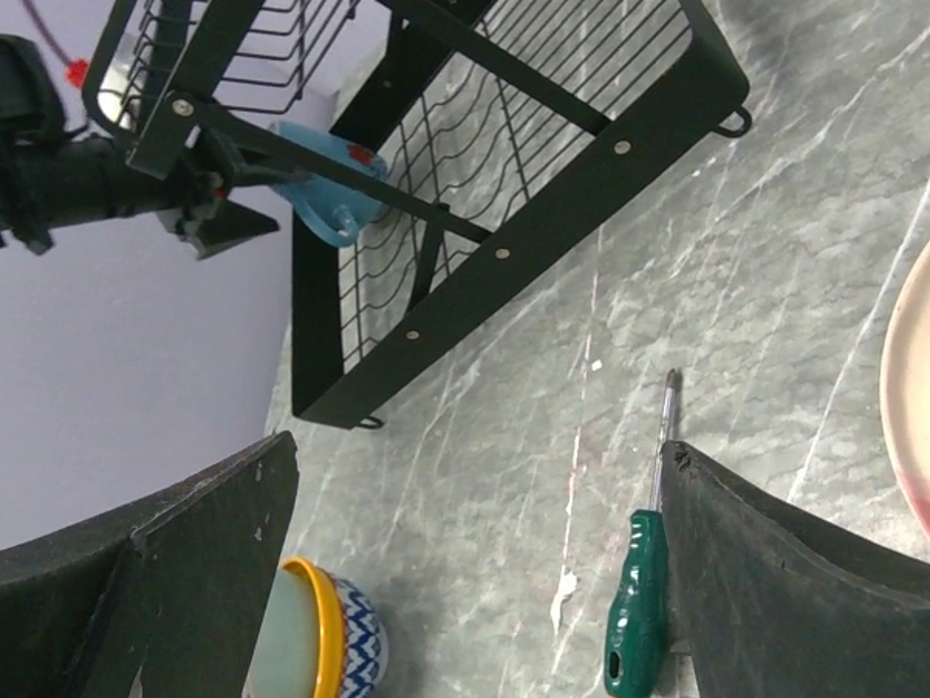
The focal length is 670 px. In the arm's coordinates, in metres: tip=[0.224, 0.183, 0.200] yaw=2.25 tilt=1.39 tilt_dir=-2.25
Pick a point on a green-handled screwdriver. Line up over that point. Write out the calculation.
Green-handled screwdriver: pixel (639, 612)
Spot straight below the gripper: (866, 544)
Offset right in the picture ≈ -0.097 m
Offset up in the picture ≈ -0.021 m
Picture right, in the arm's axes = (cos(yaw), sin(yaw)) = (cos(2.25), sin(2.25)) = (-0.628, 0.778)
Picture up, in the arm's axes = (-sin(yaw), cos(yaw)) = (-0.778, -0.628)
Move = offset right × picture right + offset up × picture up = -0.097 × (-0.628, 0.778) + (-0.021) × (-0.778, -0.628) = (0.077, -0.062) m
Goal = tip + move = (0.224, 0.183) + (0.077, -0.062) = (0.301, 0.121) m
Distance to move = √(0.077² + (-0.062)²) = 0.099 m
Lined up before the move (within 0.02 m)? 0.099 ≥ 0.02, so no
